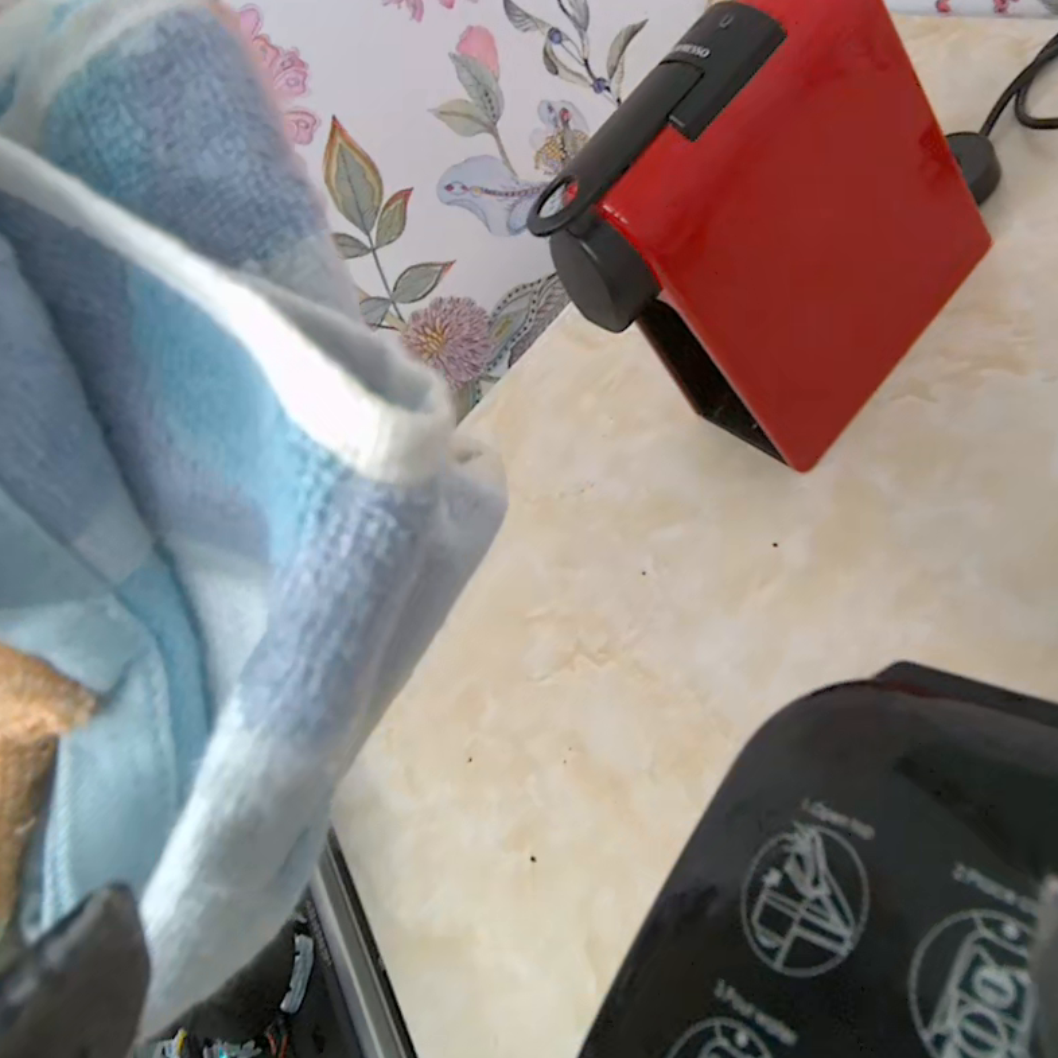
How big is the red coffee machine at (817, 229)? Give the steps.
Actual size ≈ 21.2 cm
Edges: (650, 74), (924, 329)
Size in the image = sqrt((924 - 650)^2 + (329 - 74)^2) = 374 px
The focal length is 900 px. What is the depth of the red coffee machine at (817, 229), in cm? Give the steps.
Depth = focal length * actual size / size in the image = 900 * 21.2 / 374 = 51.0 cm
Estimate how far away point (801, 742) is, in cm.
17.4
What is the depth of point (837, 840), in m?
0.158
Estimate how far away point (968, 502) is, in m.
0.454
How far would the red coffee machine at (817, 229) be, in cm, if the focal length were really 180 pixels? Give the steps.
Depth = focal length * actual size / size in the image = 180 * 21.2 / 374 = 10.2 cm
